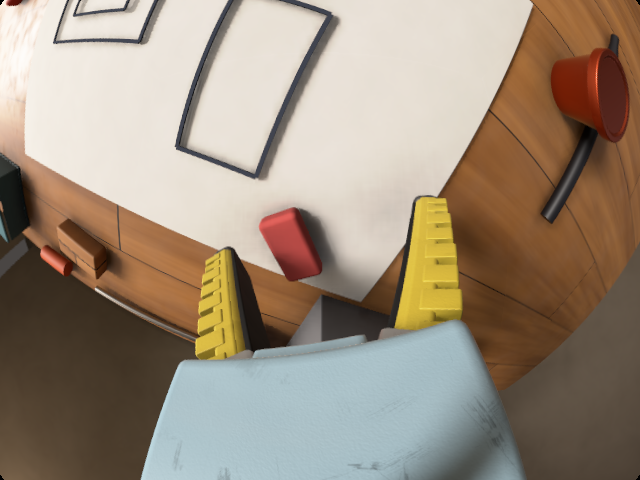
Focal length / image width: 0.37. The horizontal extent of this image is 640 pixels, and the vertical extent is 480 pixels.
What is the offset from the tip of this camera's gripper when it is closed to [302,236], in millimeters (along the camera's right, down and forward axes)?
(-14, -3, 11)

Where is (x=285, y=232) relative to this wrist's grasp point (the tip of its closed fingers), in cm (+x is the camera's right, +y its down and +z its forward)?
(-2.4, -0.6, 1.0)

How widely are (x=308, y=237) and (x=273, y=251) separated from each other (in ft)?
0.08

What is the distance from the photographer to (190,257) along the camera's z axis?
0.18 m

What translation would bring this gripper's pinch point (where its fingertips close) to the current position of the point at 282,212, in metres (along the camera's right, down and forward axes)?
(-0.027, -0.019, 0.010)

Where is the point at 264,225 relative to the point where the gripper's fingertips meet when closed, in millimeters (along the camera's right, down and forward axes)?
(-38, -10, 8)

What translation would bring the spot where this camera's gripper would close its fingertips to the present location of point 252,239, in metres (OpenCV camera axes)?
(-0.052, -0.002, 0.029)

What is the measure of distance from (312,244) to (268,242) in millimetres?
30

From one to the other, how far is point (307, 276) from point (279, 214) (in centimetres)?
4.9

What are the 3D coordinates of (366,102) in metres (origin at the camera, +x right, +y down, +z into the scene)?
(0.027, -0.079, 0.120)

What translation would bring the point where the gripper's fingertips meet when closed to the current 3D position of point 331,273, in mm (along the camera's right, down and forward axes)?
(6, 25, 44)

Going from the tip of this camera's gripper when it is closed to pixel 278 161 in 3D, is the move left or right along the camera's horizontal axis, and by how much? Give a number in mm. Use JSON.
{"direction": "left", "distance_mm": 28}

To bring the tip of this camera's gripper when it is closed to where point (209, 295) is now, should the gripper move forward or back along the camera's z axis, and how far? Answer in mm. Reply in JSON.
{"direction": "back", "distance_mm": 38}

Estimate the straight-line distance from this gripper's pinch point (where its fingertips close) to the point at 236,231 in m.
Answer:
0.07

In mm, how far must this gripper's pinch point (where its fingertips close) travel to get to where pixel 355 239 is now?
36

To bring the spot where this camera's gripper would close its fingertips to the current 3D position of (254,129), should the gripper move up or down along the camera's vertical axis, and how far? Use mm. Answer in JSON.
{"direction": "up", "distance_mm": 68}

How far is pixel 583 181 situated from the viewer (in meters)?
0.13

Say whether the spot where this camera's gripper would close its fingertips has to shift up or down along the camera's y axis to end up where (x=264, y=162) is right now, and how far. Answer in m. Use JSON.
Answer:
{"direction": "up", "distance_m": 0.049}

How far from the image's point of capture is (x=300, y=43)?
10.2 cm

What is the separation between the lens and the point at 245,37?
0.10 metres
